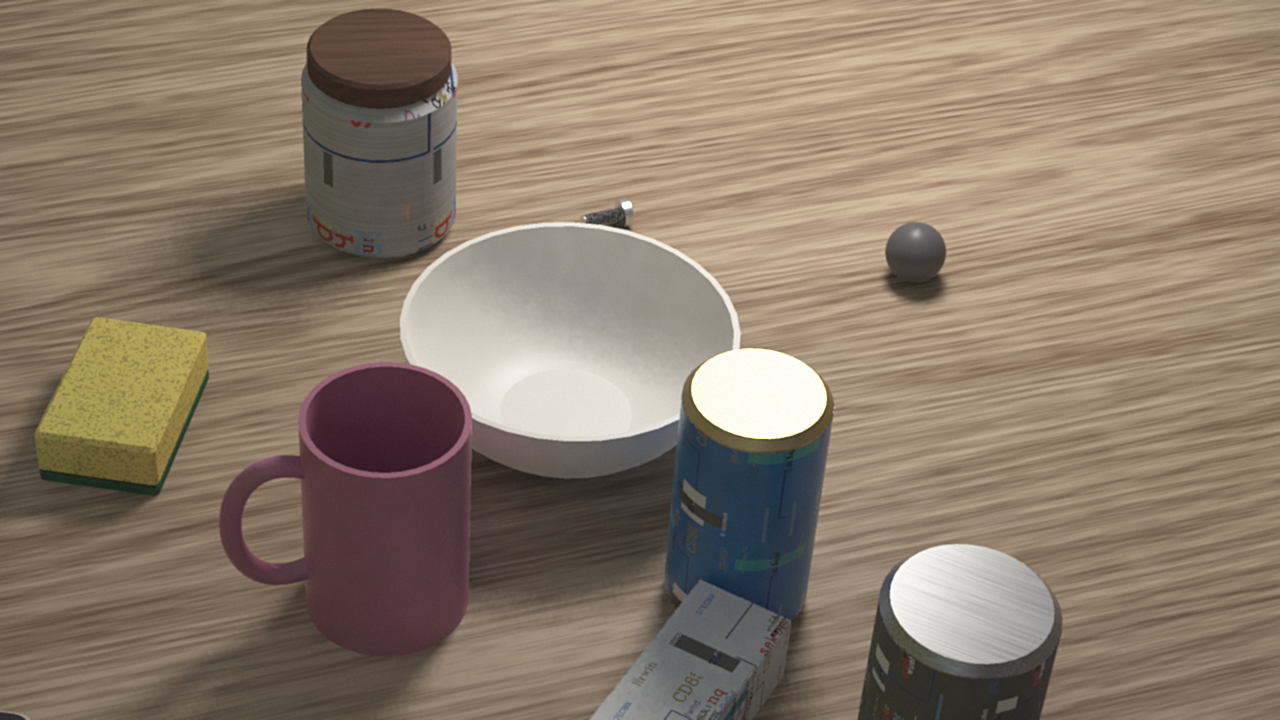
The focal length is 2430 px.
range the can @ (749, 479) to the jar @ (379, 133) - 0.3 metres
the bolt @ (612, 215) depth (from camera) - 1.3 metres
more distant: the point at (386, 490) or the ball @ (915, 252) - the ball @ (915, 252)
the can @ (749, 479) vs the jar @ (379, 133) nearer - the can
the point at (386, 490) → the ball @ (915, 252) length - 0.4 metres
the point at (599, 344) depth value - 1.2 metres
